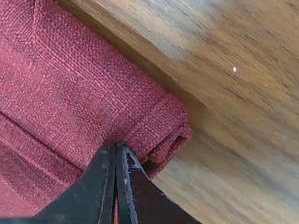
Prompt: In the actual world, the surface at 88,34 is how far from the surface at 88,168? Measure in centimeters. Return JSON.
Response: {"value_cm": 4.6}

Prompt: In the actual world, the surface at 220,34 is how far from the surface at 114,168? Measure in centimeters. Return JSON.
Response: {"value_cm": 5.2}

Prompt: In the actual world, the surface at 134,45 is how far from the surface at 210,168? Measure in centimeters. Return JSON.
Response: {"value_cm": 5.4}

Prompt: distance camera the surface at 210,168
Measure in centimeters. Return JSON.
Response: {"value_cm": 14.9}

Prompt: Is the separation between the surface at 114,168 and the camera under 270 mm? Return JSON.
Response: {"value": true}

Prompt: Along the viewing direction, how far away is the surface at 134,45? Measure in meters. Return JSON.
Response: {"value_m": 0.135}

